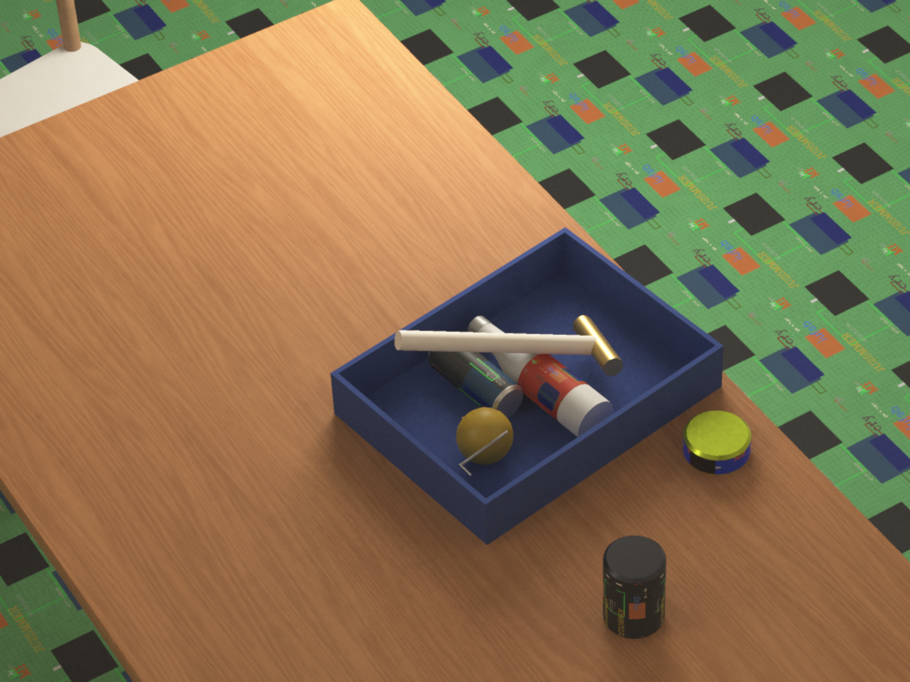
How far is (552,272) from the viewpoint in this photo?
3.82 meters

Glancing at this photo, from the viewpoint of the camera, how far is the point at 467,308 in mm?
3732

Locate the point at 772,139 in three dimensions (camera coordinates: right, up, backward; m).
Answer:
(0.565, 0.360, -5.088)

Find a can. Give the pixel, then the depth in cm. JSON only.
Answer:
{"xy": [717, 442], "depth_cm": 356.7}

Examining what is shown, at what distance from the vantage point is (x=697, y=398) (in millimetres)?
3658

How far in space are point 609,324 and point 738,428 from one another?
0.892 ft

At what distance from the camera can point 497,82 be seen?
17.142ft

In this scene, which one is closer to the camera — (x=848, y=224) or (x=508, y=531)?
(x=508, y=531)

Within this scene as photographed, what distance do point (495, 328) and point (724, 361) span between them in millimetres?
1079

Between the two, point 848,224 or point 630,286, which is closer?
point 630,286

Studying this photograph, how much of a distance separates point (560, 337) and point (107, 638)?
69.0cm

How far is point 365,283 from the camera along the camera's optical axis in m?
3.84

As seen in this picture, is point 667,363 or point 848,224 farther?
point 848,224

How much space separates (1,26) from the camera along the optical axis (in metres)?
5.39

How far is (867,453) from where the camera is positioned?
455.0 cm

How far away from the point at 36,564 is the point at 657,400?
1.28 meters

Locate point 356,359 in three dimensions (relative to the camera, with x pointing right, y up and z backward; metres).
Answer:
(-0.125, -0.024, -3.635)

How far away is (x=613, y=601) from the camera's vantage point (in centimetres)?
335.9
